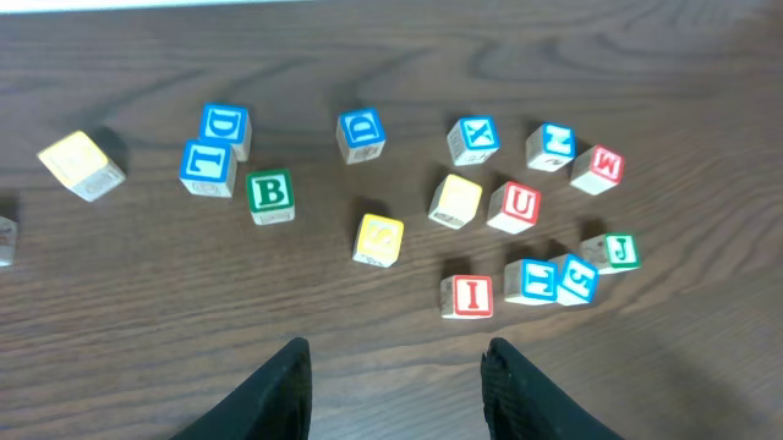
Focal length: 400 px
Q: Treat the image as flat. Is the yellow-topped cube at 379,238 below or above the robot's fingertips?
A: Above
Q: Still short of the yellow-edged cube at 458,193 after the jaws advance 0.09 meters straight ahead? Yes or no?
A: Yes
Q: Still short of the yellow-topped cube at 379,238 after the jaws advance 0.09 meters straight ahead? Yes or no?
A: Yes
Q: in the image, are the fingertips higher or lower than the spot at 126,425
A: Higher
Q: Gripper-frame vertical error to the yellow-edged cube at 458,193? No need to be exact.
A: 4 centimeters down
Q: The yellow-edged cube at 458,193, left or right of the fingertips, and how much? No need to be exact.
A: 5 centimeters to the right
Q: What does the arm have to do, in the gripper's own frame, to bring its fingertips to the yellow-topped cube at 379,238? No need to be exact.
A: 1 centimeter to the left; 6 centimeters down; 18 centimeters forward
